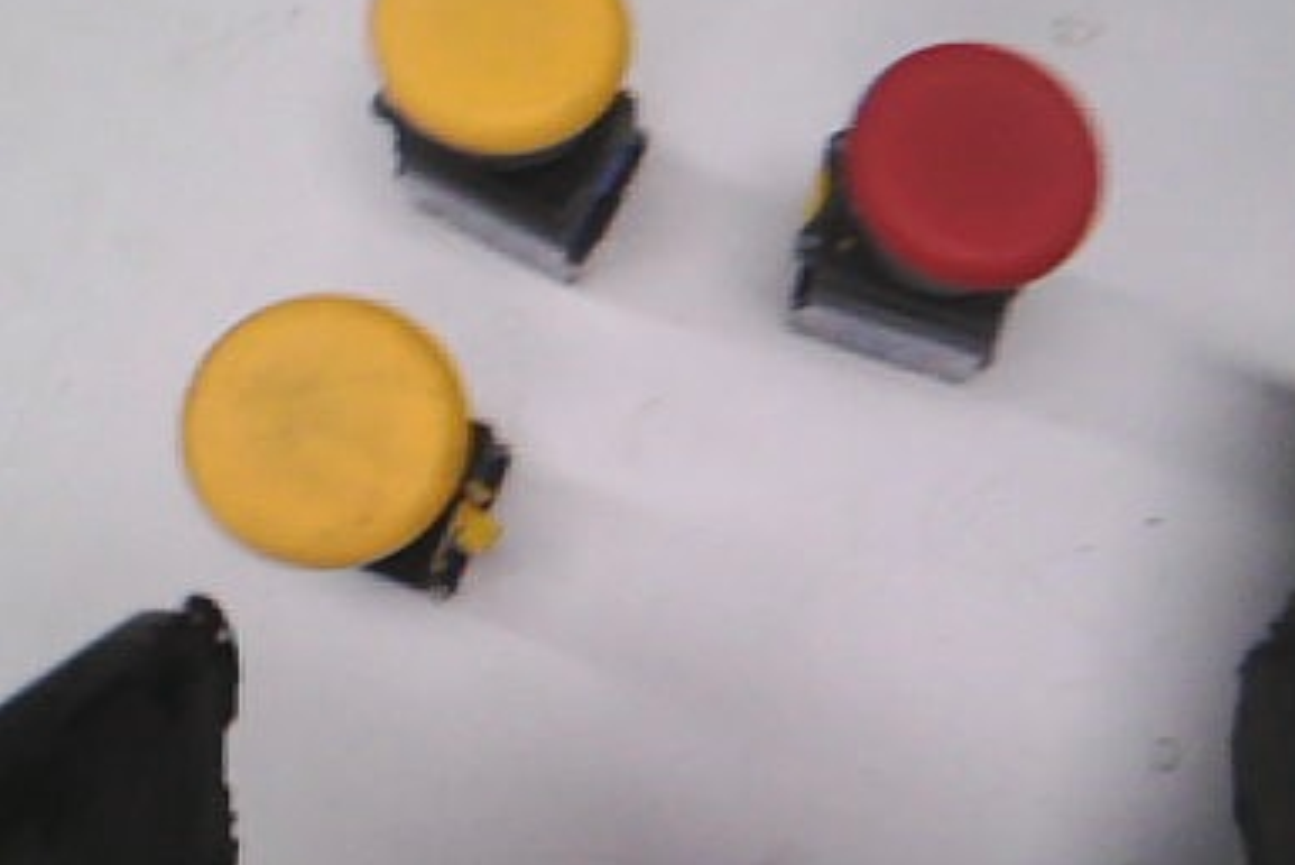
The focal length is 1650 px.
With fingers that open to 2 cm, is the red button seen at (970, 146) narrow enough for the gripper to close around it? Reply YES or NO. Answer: NO
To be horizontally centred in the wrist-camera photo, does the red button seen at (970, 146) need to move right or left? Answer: Left
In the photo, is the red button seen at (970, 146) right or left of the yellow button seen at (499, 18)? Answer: Right
